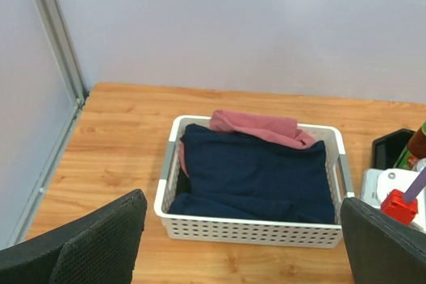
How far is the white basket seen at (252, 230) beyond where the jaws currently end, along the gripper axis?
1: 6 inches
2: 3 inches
1
